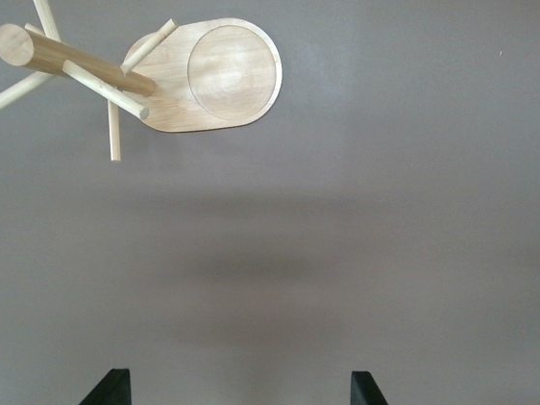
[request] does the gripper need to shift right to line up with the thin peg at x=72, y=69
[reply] no
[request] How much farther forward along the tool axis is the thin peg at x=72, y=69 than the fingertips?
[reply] 12.9 centimeters
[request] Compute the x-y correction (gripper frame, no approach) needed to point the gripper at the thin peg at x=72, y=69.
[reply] left 13.5 centimeters and up 17.6 centimeters
